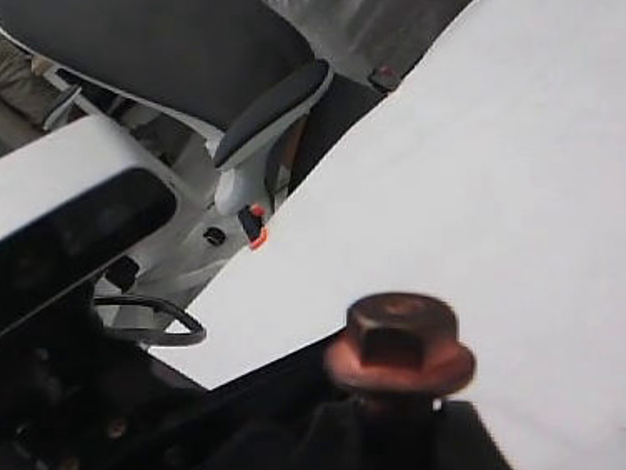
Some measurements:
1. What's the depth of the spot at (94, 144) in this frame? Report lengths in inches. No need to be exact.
6 in
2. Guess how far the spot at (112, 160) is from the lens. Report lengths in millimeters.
153 mm
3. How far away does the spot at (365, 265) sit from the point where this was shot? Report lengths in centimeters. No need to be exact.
51 cm
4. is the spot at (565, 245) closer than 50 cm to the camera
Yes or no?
Yes
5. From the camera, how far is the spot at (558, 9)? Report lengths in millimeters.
552 mm
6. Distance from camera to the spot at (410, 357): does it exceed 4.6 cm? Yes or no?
Yes
